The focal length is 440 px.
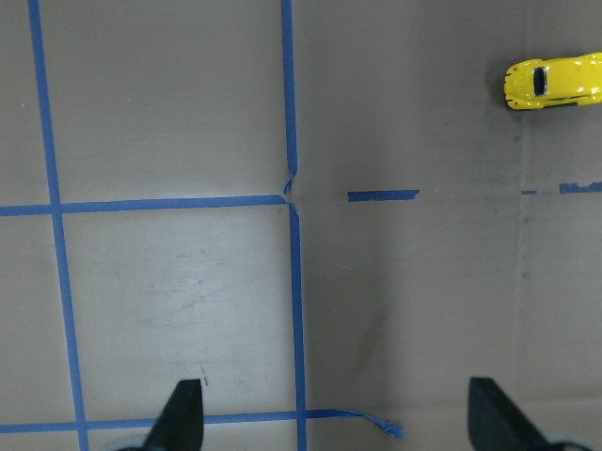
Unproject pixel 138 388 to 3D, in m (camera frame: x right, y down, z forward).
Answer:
(-0.182, 0.179, 0.475)

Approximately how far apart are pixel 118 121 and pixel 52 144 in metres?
0.071

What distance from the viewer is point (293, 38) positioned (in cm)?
42.8

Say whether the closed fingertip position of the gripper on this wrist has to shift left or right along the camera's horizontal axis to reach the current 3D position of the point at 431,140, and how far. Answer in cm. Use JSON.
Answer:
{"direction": "right", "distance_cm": 11.8}

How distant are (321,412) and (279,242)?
0.649 feet

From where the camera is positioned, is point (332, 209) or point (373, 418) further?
point (373, 418)

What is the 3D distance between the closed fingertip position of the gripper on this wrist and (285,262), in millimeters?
302

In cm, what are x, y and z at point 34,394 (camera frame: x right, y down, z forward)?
(-29.5, 18.4, 47.1)

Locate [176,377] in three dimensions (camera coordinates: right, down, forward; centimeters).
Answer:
(-14.0, 16.6, 47.4)

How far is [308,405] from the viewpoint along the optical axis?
48.4 cm

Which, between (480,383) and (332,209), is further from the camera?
(332,209)

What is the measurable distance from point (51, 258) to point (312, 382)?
1.007 feet

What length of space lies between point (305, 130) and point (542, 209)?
0.869 ft

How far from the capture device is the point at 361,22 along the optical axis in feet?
1.404

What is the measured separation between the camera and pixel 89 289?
0.457 m

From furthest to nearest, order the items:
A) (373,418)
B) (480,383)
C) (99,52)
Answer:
(373,418) > (99,52) > (480,383)

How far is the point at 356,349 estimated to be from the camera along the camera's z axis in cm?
47.7

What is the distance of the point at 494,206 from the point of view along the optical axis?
459 mm

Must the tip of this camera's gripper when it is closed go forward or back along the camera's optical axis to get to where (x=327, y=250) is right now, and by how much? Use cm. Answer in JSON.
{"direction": "forward", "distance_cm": 29.9}

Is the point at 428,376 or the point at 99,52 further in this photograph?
the point at 428,376

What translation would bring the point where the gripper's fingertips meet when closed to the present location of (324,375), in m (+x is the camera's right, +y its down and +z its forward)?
(0.010, 0.108, 0.320)

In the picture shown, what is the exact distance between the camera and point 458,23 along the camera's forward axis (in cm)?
43.2

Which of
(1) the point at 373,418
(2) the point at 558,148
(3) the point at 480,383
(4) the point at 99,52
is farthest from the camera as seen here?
(1) the point at 373,418

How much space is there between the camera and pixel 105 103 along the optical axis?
1.411 feet

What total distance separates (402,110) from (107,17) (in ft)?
0.990

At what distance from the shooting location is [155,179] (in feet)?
1.452

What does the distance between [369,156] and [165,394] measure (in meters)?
0.339
